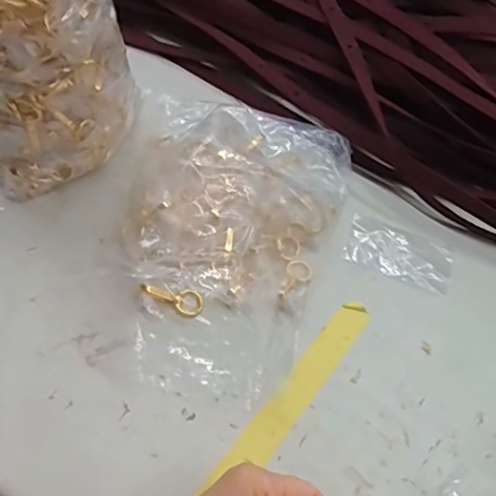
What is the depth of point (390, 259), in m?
0.463
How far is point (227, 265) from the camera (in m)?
0.410
